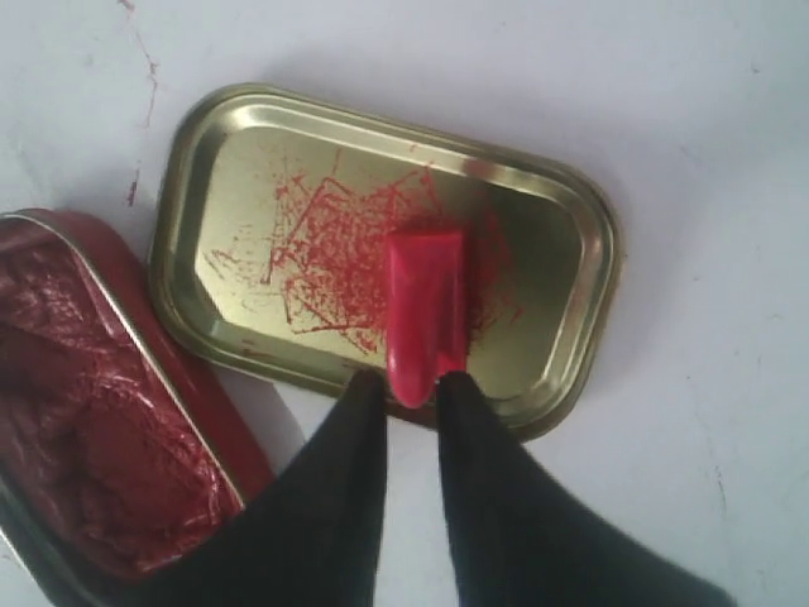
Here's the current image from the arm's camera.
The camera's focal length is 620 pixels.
The off-center distance of the gold tin lid at (242, 176) from the gripper centerline is 5.1 centimetres left.
In the plane normal to the approach direction, the tool must move to align with the red stamp at (427, 304) by 0.5 centimetres right and 1.1 centimetres up.
Taken left-right from the claw, the open red tin at (223, 425) is located 5.8 centimetres left.
